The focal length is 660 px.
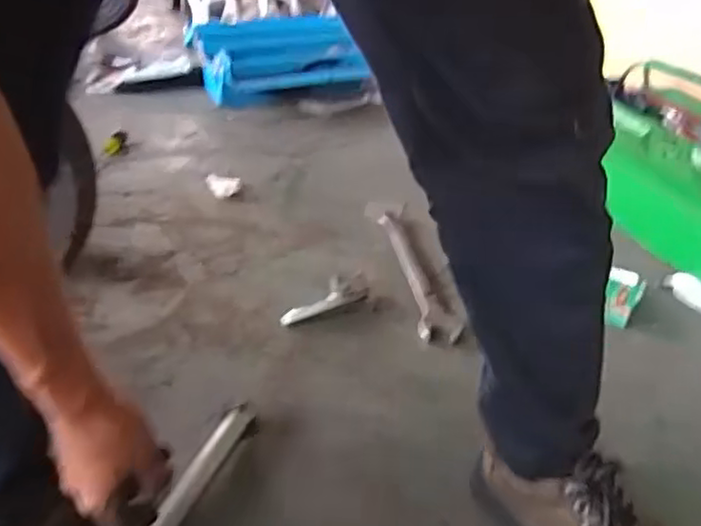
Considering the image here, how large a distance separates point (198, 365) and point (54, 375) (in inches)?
19.95

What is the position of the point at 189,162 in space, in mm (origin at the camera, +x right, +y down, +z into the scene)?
(-397, -251, 1593)

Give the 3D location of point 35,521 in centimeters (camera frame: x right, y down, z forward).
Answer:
(-28.9, 23.4, 62.8)

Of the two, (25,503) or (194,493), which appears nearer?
(25,503)

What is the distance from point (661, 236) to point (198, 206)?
0.866 meters

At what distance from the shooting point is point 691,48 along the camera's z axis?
4.893 ft

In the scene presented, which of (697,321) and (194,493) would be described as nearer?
(194,493)

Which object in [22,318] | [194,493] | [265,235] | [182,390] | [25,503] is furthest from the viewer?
[265,235]

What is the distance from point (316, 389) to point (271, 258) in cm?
35.6

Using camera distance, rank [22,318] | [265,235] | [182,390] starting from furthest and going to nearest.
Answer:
1. [265,235]
2. [182,390]
3. [22,318]

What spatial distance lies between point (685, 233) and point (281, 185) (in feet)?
2.590

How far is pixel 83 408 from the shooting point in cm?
45.0

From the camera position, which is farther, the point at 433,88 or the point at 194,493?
the point at 194,493

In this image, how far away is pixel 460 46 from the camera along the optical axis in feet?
1.519

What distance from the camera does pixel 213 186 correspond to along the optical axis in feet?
4.412

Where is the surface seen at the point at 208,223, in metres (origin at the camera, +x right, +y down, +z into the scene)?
(-0.275, -0.080, 1.263)

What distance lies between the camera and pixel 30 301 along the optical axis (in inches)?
15.35

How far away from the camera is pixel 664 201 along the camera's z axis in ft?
3.765

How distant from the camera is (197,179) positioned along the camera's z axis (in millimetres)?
1423

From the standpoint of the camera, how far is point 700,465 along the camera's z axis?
82.2cm

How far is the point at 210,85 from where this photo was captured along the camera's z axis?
1.823 meters

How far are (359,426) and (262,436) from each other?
121 mm

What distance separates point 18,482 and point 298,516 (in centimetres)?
27.5
